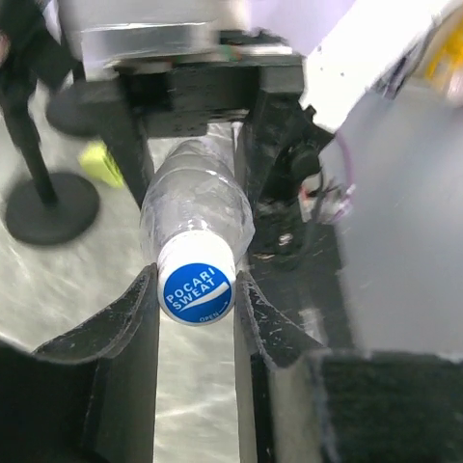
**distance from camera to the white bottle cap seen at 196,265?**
Roughly 13.5 cm.

